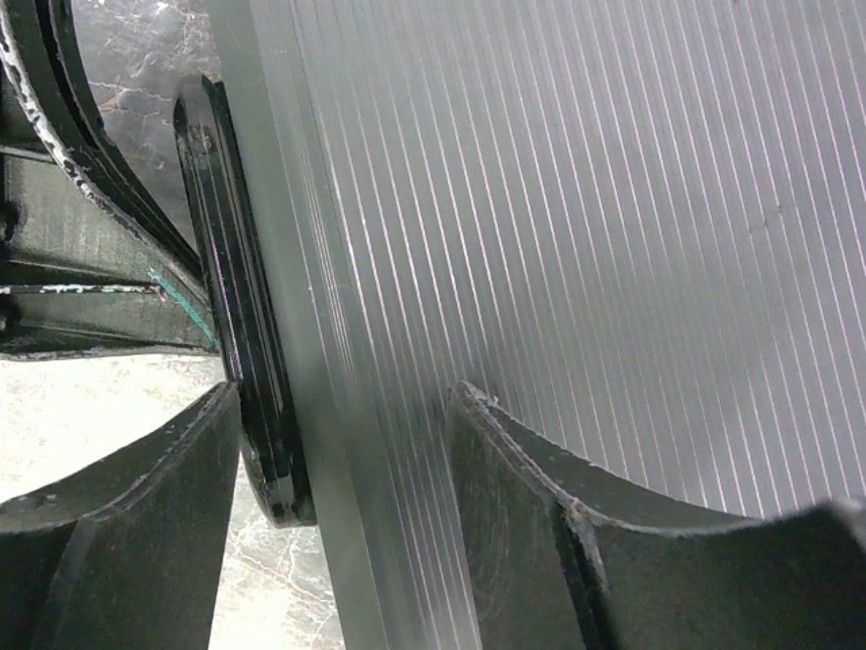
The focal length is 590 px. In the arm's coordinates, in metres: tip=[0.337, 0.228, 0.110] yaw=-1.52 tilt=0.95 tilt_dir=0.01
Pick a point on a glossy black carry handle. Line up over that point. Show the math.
Glossy black carry handle: at (232, 267)
Where the gripper would land: (343, 392)
Offset right in the picture ≈ -0.029 m
Offset up in the picture ≈ 0.033 m
Picture right, in the arm's axes = (cos(yaw), sin(yaw)) = (cos(-1.52), sin(-1.52)) = (0.051, -0.999)
Picture up, in the arm's axes = (-sin(yaw), cos(yaw)) = (0.999, 0.051)
Move = offset right × picture right + offset up × picture up = -0.029 × (0.051, -0.999) + 0.033 × (0.999, 0.051) = (0.031, 0.031) m
Goal = tip + move = (0.337, 0.228) + (0.031, 0.031) = (0.368, 0.259) m
Distance to move = √(0.031² + 0.031²) = 0.044 m
Lined up before moving (within 0.02 m)? 0.044 ≥ 0.02, so no
